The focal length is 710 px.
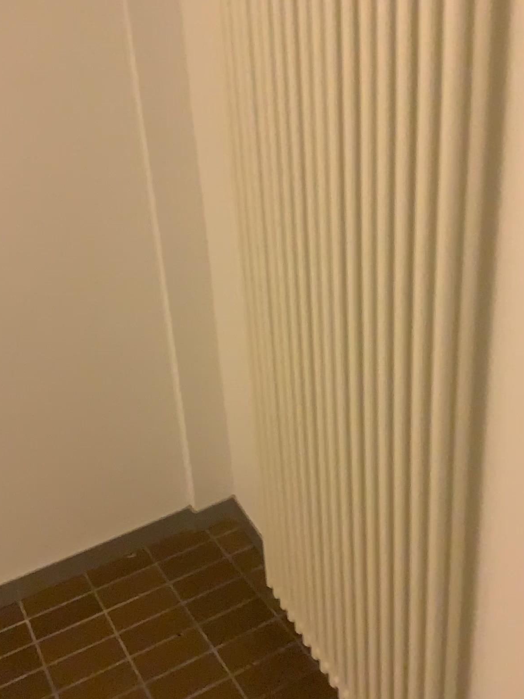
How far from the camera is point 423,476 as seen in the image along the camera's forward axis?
1.07 metres

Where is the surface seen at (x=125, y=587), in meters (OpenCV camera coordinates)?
(-0.42, 0.73, 2.20)

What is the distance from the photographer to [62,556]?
7.43 feet

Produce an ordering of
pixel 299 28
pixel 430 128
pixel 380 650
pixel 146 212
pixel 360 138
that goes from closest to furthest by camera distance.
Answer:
pixel 430 128
pixel 360 138
pixel 299 28
pixel 380 650
pixel 146 212

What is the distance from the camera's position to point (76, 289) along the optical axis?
6.55 feet

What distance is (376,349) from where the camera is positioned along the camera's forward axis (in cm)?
111

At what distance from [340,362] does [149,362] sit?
1048 mm

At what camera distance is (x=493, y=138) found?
0.87 metres

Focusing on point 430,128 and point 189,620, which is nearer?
point 430,128

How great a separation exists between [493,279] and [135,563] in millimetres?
1713

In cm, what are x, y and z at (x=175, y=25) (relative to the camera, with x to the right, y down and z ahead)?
(-22, -83, 183)

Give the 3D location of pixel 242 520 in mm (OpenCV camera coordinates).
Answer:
(-64, 582, 2439)

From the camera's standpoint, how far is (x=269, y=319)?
150 cm

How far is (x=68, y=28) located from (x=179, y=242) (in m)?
0.63

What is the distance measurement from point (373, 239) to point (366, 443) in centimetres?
37

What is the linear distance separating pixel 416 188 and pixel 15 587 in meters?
1.85

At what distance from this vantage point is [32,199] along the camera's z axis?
1.85 metres

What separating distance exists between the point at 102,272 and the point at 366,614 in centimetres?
117

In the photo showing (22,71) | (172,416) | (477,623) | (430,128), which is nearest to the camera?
(430,128)

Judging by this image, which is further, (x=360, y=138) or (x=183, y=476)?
(x=183, y=476)

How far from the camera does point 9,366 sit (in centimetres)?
197

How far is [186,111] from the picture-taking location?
1951 mm
